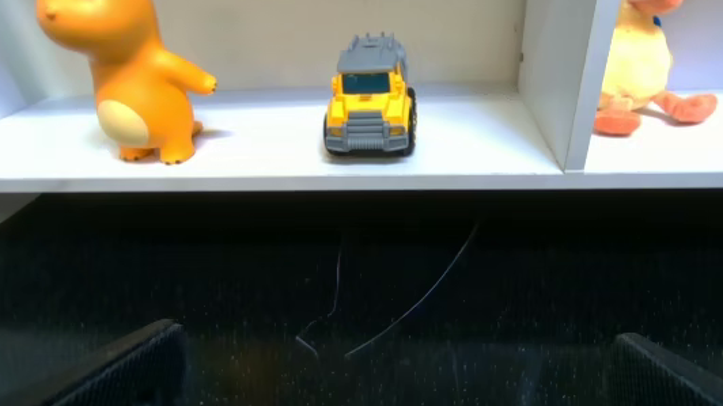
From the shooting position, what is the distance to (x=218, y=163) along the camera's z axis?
1.094ft

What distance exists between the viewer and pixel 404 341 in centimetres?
29.0

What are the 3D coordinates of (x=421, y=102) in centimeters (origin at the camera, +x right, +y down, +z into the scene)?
(5.7, -9.4, 41.4)

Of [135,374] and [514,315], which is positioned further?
[514,315]

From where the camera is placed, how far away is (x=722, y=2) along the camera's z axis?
376mm

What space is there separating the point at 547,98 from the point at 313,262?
22.4 cm

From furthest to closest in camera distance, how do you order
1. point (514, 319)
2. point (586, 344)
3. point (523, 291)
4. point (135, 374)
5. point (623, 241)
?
point (623, 241), point (523, 291), point (514, 319), point (586, 344), point (135, 374)

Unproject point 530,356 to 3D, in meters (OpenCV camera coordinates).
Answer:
(0.107, 0.097, 0.270)

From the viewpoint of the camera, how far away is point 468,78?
0.457 meters

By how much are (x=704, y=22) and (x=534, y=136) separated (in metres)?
0.210

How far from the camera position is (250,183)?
0.314 metres

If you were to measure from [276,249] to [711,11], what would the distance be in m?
0.434

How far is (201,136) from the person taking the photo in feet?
1.260

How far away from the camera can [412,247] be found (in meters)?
0.377

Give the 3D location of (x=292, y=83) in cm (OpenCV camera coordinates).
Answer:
(-7.4, -12.8, 48.2)

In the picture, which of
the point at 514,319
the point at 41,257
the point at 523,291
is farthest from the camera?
the point at 41,257

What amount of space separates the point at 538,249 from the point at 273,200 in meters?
0.263

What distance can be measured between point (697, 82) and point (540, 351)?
32.3 cm

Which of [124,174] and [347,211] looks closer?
[124,174]

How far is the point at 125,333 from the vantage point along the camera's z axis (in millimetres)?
317

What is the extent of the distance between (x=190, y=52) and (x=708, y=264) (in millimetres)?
516

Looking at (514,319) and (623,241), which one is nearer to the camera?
(514,319)

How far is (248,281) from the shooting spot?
356 millimetres
